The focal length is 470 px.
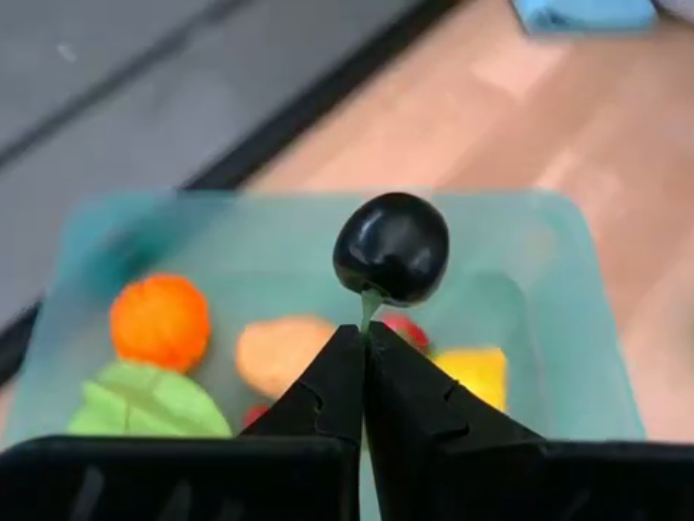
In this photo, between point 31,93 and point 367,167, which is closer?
point 367,167

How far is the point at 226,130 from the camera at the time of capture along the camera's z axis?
1.480m

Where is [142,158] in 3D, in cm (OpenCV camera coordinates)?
(-64.5, -32.1, 143.5)

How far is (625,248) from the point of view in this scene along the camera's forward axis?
298 mm

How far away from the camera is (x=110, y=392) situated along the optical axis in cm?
20.8

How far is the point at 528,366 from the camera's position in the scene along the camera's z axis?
0.261m

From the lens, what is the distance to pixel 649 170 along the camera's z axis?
32.9 centimetres

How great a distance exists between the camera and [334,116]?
1.137 feet

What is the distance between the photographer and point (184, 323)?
23.5 cm

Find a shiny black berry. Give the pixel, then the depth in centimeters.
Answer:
[391, 249], 10.2 centimeters

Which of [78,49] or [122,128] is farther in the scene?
[78,49]

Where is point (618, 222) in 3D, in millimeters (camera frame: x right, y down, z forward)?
(172, -24, 307)

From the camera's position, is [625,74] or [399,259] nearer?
[399,259]

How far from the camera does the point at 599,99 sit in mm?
361

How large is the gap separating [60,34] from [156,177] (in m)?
0.894

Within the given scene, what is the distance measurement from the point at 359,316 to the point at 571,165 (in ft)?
0.607

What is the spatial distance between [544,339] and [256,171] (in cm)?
20.9

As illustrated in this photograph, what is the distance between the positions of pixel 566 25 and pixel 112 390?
425 mm
